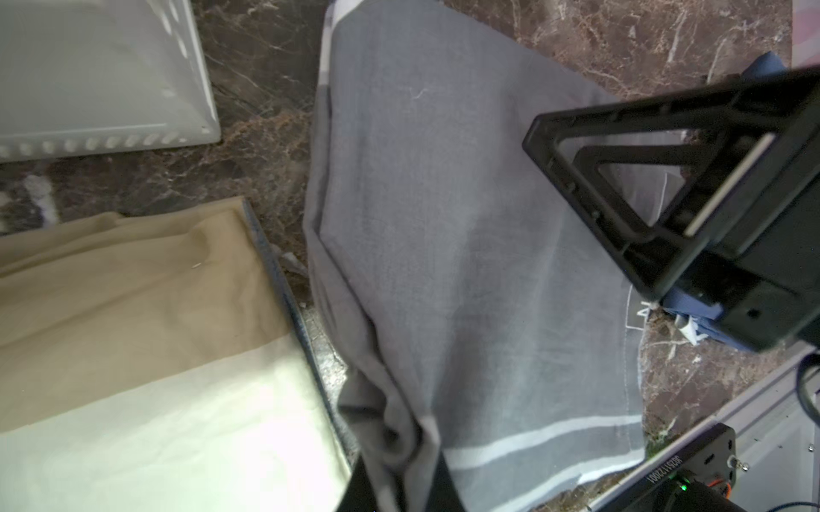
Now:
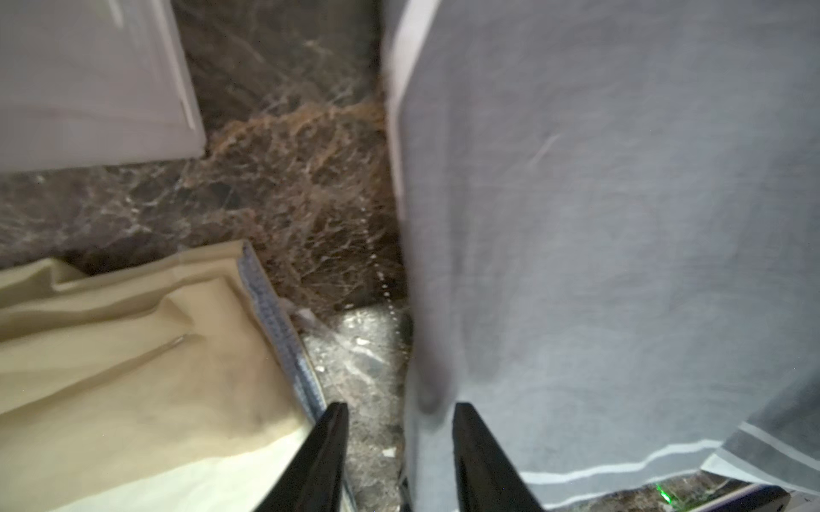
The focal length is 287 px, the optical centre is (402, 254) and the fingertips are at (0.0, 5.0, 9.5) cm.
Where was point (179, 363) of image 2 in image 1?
[199, 274]
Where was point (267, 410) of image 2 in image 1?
[265, 311]
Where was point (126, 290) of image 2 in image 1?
[163, 225]
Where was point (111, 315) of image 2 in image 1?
[154, 235]
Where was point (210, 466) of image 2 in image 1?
[221, 366]
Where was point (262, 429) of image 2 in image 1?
[261, 327]
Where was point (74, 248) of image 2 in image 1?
[125, 207]
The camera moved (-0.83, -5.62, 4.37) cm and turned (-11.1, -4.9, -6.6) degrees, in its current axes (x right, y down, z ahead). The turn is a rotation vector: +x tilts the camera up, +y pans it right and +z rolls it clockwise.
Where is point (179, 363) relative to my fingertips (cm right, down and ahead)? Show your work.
Same point in image 1: (199, 274)
Lens distortion: small
Without the rotation = (199, 274) rotated by (11.1, 4.9, 6.6) degrees = (234, 197)
Disparity in y = 197 − 363 = -166 px
Pixels from centre = 197 − 254 = -57 px
Depth = (focal length × move down − pixels from centre × move ahead) ÷ disparity = (287 × (-5.62) − (-57) × 4.37) ÷ (-166) = (-1612.94 − (-249.09)) ÷ (-166) = -1363.85 ÷ (-166) = 8.2 cm
Right of the camera ≈ -6.4 cm
Down from the camera ≈ 2.9 cm
Offset = (right, down, depth) − fingertips = (-6.4, 2.9, 8.2) − (0.0, 5.0, 9.5) = (-6.4, -2.1, -1.3) cm
Between the fingers? no
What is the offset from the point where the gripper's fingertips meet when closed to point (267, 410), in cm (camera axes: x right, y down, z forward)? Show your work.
Same point in image 1: (265, 311)
Lens distortion: small
Without the rotation = (265, 311) rotated by (11.1, 4.9, 6.6) degrees = (293, 240)
Disparity in y = 240 − 410 = -170 px
Pixels from centre = 240 − 254 = -14 px
Depth = (focal length × move down − pixels from centre × move ahead) ÷ disparity = (287 × (-5.62) − (-14) × 4.37) ÷ (-170) = (-1612.94 − (-61.18)) ÷ (-170) = -1551.76 ÷ (-170) = 9.1 cm
Right of the camera ≈ -4.3 cm
Down from the camera ≈ 4.6 cm
Offset = (right, down, depth) − fingertips = (-4.3, 4.6, 9.1) − (0.0, 5.0, 9.5) = (-4.3, -0.4, -0.4) cm
Between the fingers? maybe
